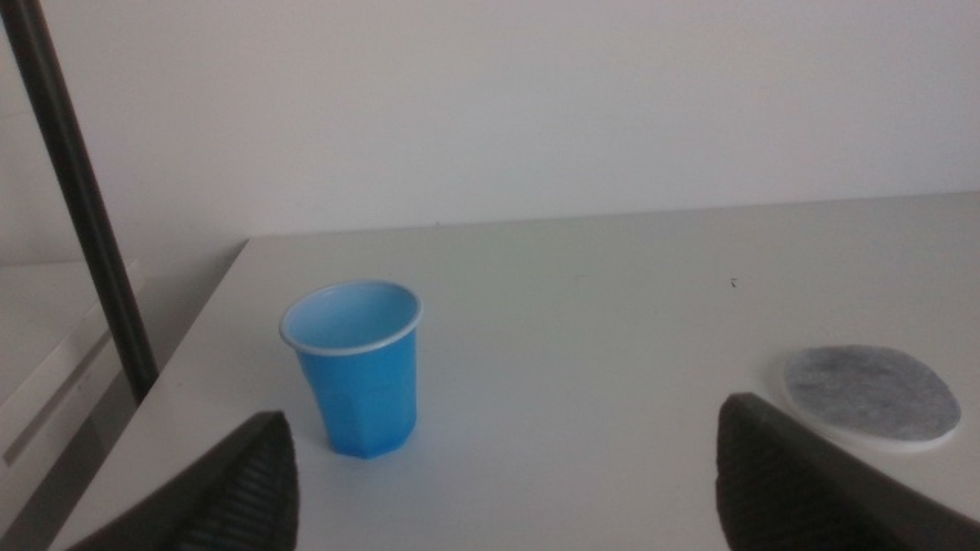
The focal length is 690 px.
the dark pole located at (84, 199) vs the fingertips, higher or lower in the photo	Higher.
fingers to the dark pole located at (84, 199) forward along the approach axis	29.1 centimetres.
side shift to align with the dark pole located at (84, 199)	23.5 centimetres left.
